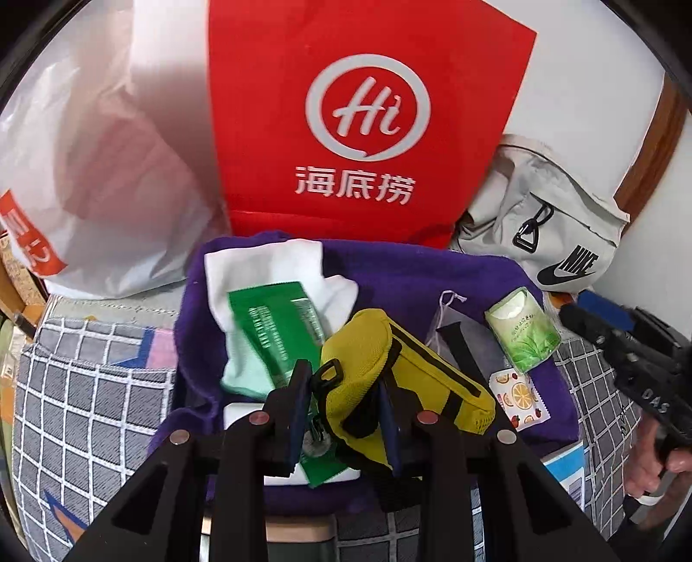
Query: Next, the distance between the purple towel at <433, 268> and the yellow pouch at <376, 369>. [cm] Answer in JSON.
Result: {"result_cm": 18.1}
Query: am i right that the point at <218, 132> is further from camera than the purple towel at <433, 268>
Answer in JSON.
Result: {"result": false}
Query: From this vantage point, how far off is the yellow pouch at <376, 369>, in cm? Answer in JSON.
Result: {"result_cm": 10.3}
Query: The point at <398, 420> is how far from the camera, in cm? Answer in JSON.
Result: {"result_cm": 7.9}
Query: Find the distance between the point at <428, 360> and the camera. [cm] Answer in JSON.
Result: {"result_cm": 13.9}
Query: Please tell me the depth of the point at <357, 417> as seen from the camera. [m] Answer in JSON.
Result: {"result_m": 0.103}
